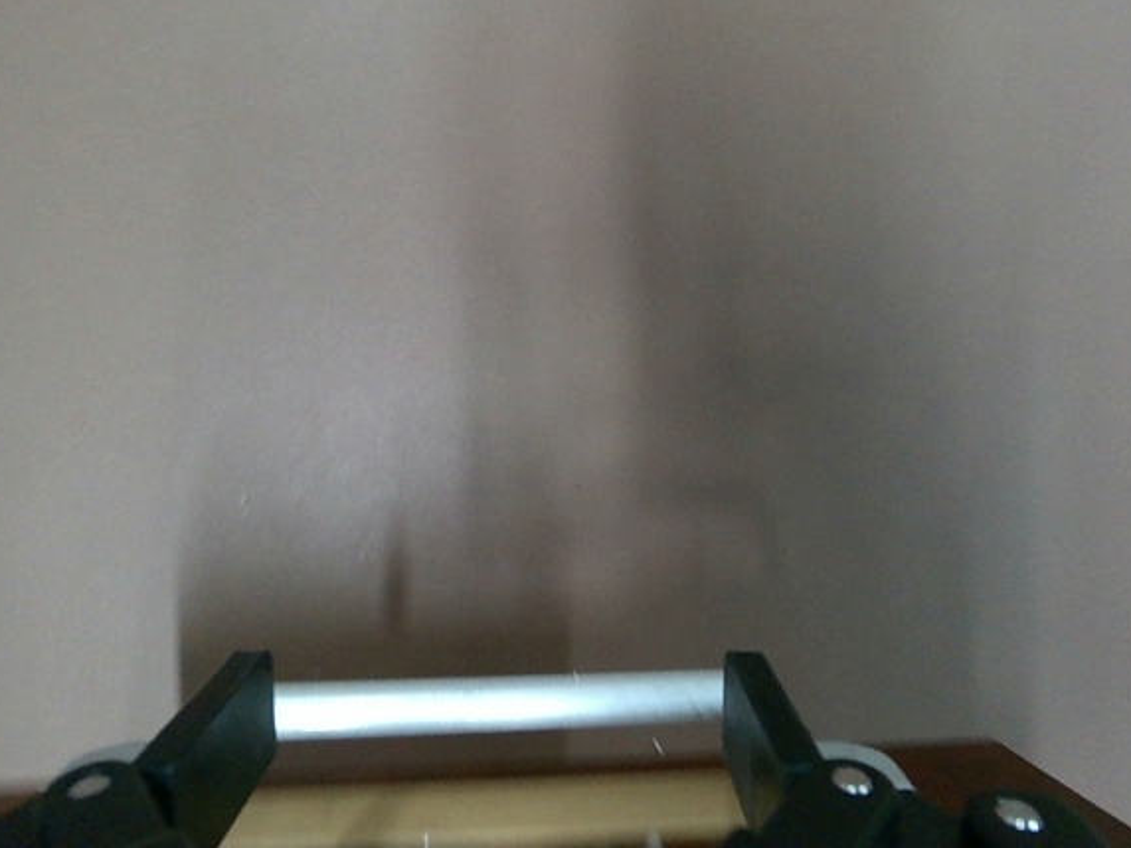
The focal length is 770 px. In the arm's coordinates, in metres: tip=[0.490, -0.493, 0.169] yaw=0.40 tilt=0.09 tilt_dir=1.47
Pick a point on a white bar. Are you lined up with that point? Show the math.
White bar: at (398, 714)
Going straight down, the gripper lands at: (508, 522)
Error right in the image ≈ -0.038 m
Error up in the image ≈ -0.051 m
Image right, in the arm's axes = (cos(yaw), sin(yaw)) = (cos(0.40), sin(0.40)) = (0.921, 0.389)
Image up, in the arm's axes = (-sin(yaw), cos(yaw)) = (-0.389, 0.921)
Move = error right * image right + error up * image up = -0.038 * (0.921, 0.389) + (-0.051) * (-0.389, 0.921) = (-0.015, -0.062) m
Goal = tip + move = (0.490, -0.493) + (-0.015, -0.062) = (0.475, -0.555) m
Distance to move = sqrt((-0.015)^2 + (-0.062)^2) = 0.064 m
Lined up (within 0.02 m)? 0.064 >= 0.02, so no
